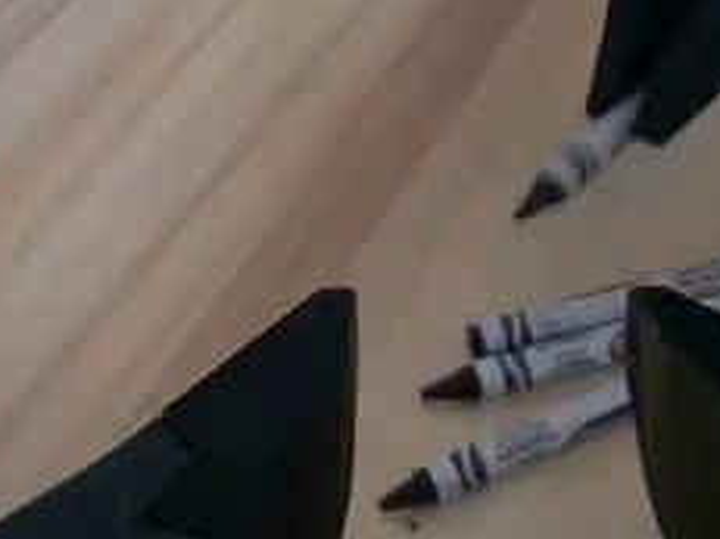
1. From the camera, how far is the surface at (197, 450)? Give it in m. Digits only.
0.071
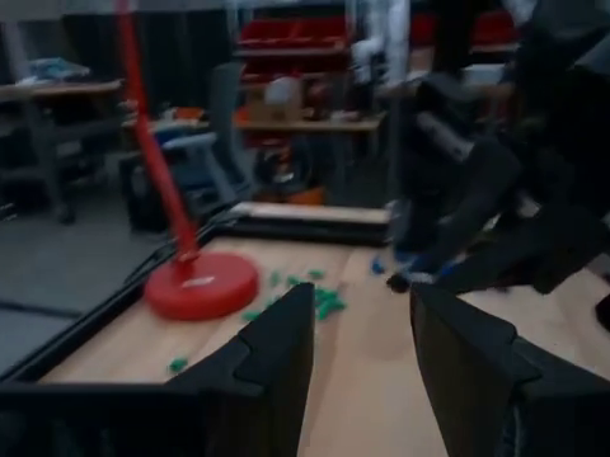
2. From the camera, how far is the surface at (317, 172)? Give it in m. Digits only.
2.788
